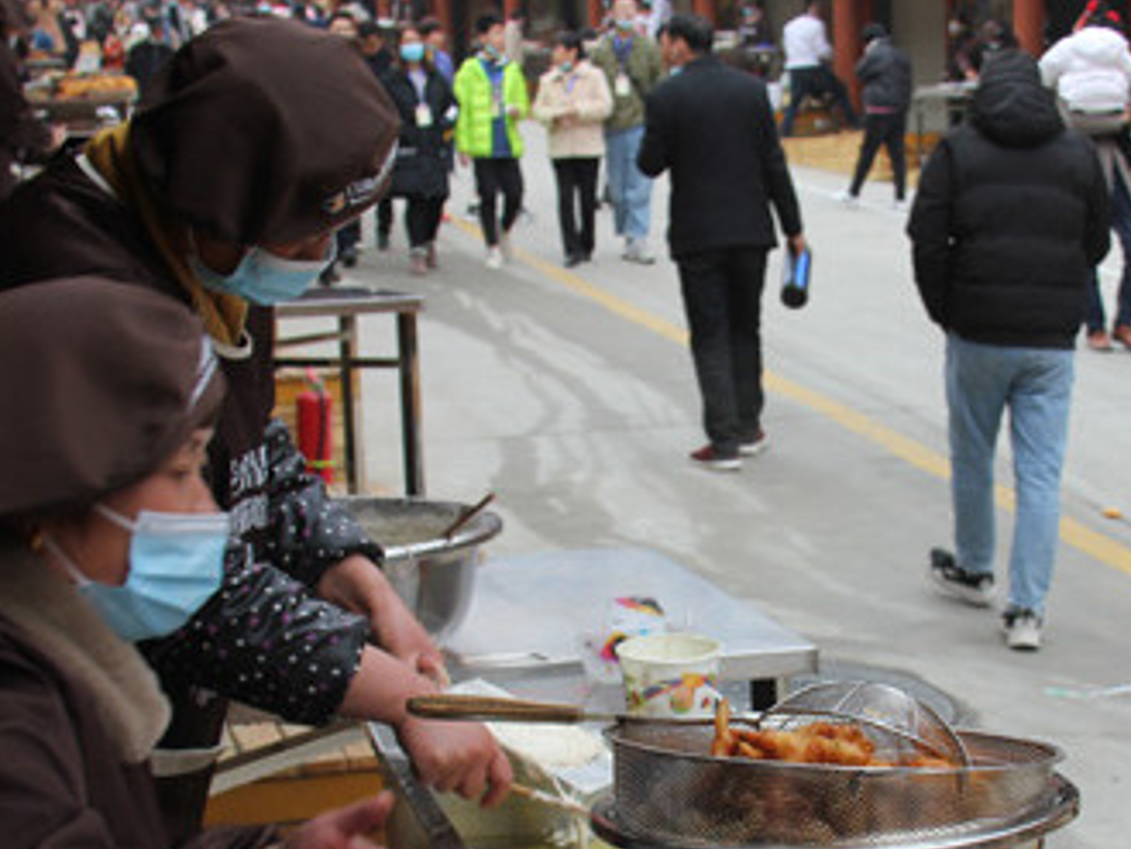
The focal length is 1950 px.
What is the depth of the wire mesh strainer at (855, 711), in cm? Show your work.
Edges: (767, 712), (967, 761)
True size ≈ 28.0 cm
Size in pixels = sqrt((967 - 767)^2 + (761 - 712)^2) = 206 px
Distance from the camera = focal length * true size / size in pixels = 1950 * 28.0 / 206 = 265.0 cm
